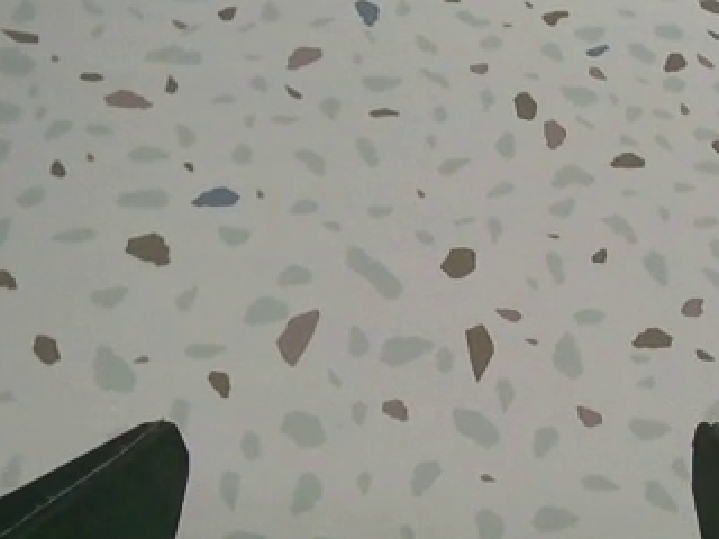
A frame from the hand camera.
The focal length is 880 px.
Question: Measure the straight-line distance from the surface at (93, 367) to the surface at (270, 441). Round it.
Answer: I get 7 cm.

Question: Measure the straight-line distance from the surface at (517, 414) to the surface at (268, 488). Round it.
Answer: I get 10 cm.

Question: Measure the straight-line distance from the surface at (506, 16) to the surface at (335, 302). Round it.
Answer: I get 22 cm.

